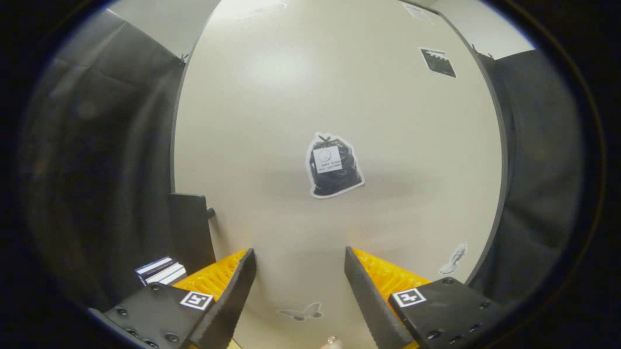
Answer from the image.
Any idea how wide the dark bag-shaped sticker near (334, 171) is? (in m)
0.04

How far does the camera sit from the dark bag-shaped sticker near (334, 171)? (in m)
0.16

